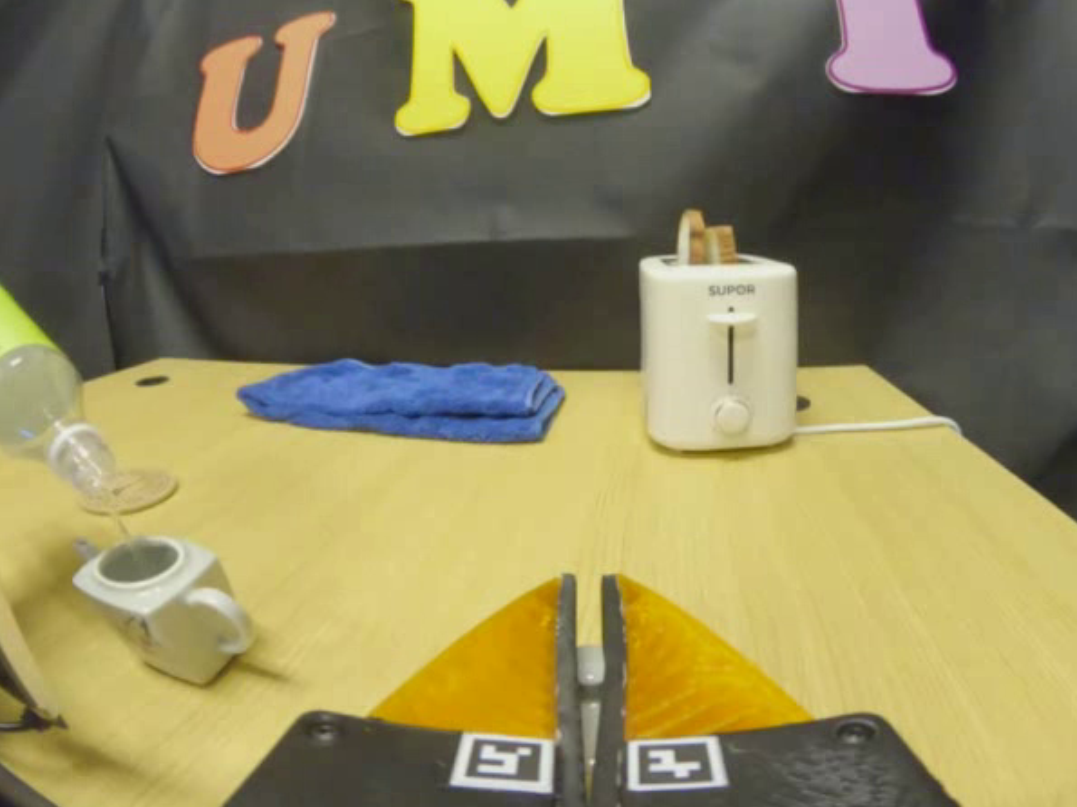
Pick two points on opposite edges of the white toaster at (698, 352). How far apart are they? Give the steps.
Real span: about 12.5 cm
Edge pixels: (641, 352), (797, 352)
Apparent span = 797 - 641 = 156 px
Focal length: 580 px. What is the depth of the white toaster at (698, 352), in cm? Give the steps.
Depth = focal length * real span / apparent span = 580 * 12.5 / 156 = 46.5 cm
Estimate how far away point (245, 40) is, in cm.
76.9
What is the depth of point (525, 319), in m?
0.72
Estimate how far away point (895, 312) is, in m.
0.62
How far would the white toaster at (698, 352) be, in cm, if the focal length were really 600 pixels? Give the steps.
Depth = focal length * real span / apparent span = 600 * 12.5 / 156 = 48.1 cm
